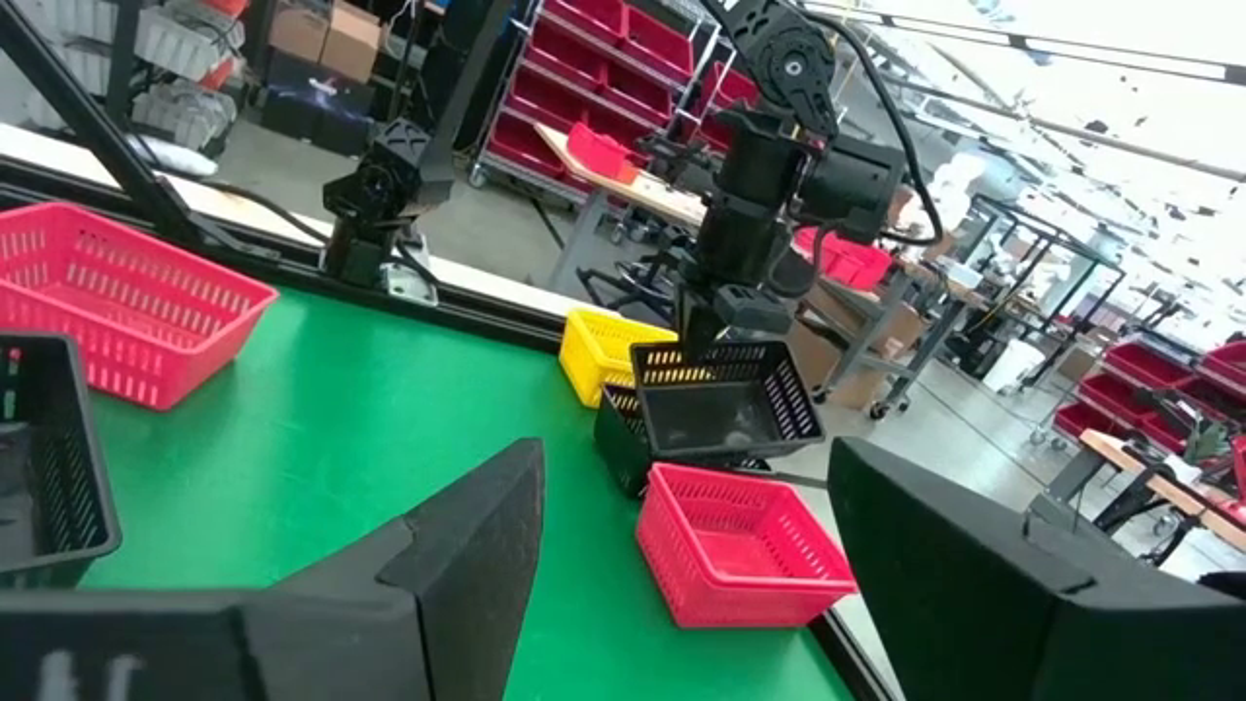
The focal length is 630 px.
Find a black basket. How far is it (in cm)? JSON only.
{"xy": [725, 402], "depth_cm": 57.7}
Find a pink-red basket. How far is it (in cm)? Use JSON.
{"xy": [158, 312], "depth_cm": 43.5}
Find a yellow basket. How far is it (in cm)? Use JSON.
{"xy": [594, 349], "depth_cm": 61.0}
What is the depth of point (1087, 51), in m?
3.675
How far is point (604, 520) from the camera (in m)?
0.489
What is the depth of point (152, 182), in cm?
48.9
